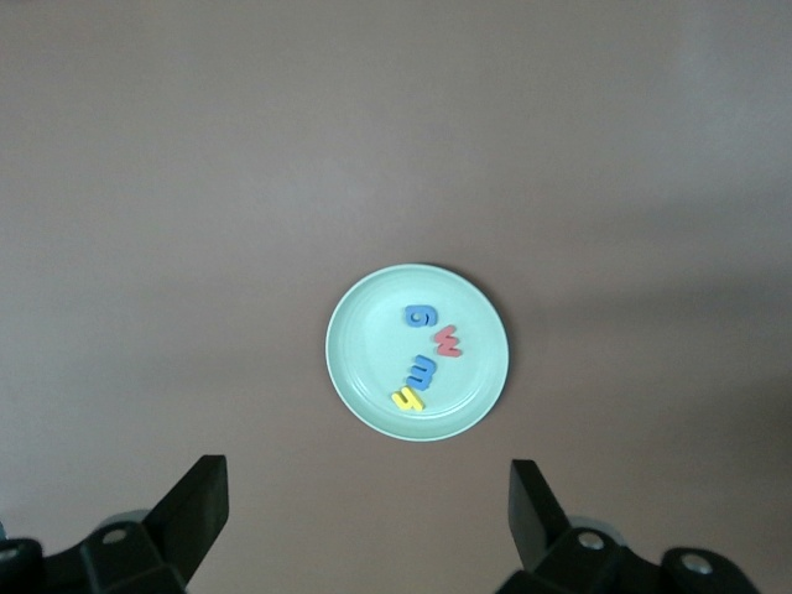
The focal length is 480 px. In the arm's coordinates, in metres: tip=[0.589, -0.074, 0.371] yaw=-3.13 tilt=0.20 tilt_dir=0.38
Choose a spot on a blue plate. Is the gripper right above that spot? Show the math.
Blue plate: pixel (380, 343)
Where the gripper would land: (452, 306)
Gap right in the picture ≈ -0.082 m
Gap up in the picture ≈ -0.044 m
Picture right, in the arm's axes = (cos(yaw), sin(yaw)) = (cos(-3.13), sin(-3.13)) = (-1.000, -0.012)
Picture up, in the arm's axes = (-sin(yaw), cos(yaw)) = (0.012, -1.000)
Move = gap right * picture right + gap up * picture up = -0.082 * (-1.000, -0.012) + (-0.044) * (0.012, -1.000) = (0.081, 0.045) m
Target = tip + move = (0.589, -0.074) + (0.081, 0.045) = (0.670, -0.029) m
Distance to move = sqrt(0.081^2 + 0.045^2) = 0.093 m
Lined up (within 0.02 m)? 0.093 >= 0.02, so no
